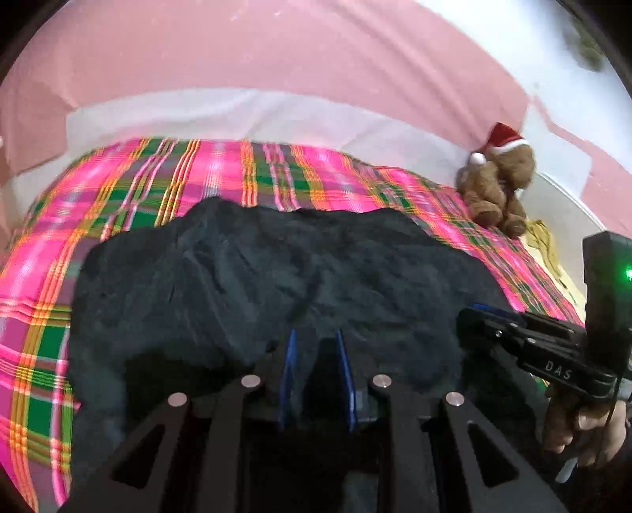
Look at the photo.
Input: Is distance camera to point (x=323, y=195) smaller than 70cm? Yes or no?
Output: yes
Input: How far does point (x=126, y=275) lie from the point of view of this shot? A rough figure will do.
Output: approx. 14cm
Input: how far between point (x=500, y=328) and point (x=126, y=275)
A rough figure will do.
Output: approx. 27cm
Input: Which object has the greater depth, point (x=500, y=328) or point (x=476, y=341)?
Output: point (x=476, y=341)
